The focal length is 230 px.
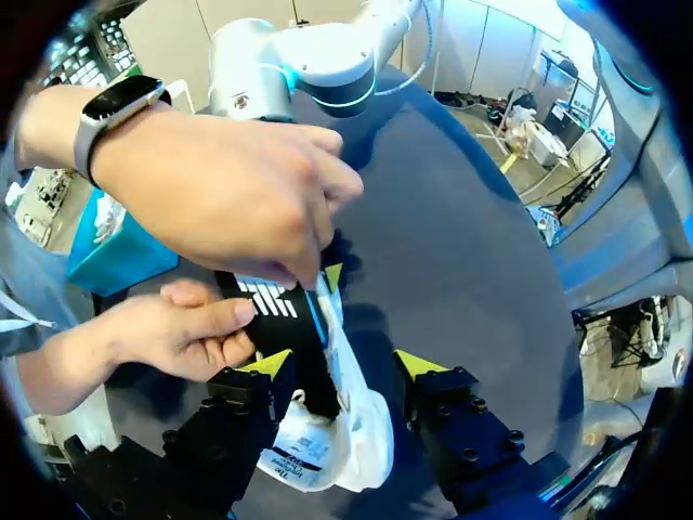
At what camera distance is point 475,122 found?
1.579m

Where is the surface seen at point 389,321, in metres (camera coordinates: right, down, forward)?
(0.056, 0.070, 0.277)

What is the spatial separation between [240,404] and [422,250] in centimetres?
29.2

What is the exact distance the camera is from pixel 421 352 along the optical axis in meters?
0.258

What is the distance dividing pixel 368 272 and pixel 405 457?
25.7 cm

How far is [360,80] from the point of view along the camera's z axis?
21.1 cm

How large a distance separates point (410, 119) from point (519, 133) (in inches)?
69.37

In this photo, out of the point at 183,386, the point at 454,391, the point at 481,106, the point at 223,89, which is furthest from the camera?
the point at 481,106

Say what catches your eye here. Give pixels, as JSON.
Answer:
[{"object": "white tongue", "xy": [331, 440]}]

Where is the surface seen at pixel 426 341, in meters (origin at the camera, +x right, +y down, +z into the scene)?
(0.102, 0.095, 0.263)

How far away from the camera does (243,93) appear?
6.63 inches

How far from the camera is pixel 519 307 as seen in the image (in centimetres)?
26.3

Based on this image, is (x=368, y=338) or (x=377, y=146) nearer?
(x=368, y=338)

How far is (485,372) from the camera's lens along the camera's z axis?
0.780ft

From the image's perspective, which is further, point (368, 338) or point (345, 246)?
point (345, 246)

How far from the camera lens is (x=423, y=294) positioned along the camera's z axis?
286 millimetres

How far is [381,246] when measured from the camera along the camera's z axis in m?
0.315

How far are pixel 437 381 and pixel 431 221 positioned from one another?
11.35 inches
